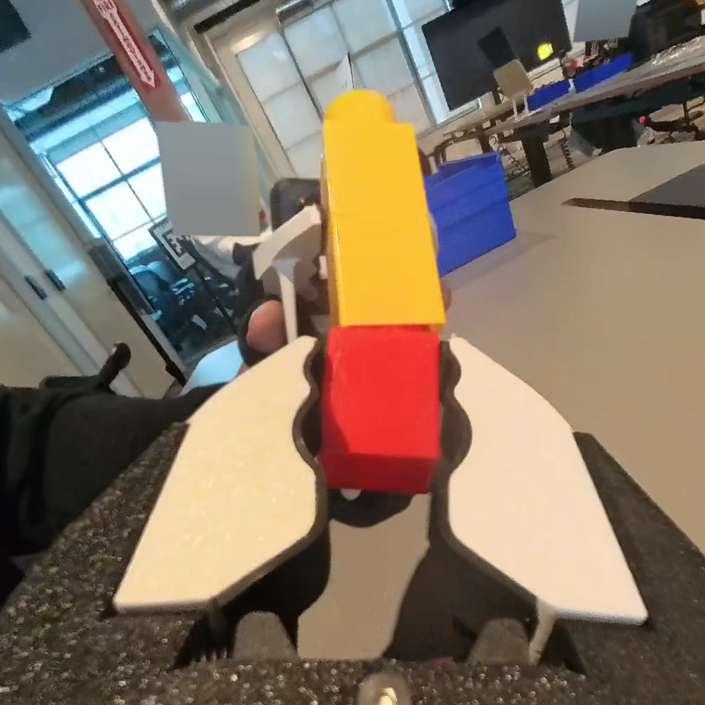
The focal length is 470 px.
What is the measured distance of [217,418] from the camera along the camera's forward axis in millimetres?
93

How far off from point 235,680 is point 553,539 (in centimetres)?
4.6

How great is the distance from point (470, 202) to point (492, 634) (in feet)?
1.803

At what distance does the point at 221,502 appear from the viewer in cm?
7.5

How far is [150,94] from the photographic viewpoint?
2.728 meters

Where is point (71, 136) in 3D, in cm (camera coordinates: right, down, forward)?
(-291.9, -225.2, 523.0)

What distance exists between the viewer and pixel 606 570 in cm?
6.2

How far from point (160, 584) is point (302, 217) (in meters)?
0.132

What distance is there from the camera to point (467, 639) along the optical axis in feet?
0.564

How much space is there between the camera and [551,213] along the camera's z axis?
602mm

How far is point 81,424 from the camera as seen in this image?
0.371 metres

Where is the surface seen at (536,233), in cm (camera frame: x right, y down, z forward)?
(22.3, -14.2, 55.7)

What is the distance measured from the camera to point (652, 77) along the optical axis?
6.730 ft

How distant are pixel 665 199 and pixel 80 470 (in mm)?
580

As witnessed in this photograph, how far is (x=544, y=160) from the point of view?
3926 mm

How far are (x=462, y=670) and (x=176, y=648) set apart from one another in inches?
1.34

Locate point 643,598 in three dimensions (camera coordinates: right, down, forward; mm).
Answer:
(39, 33, 58)
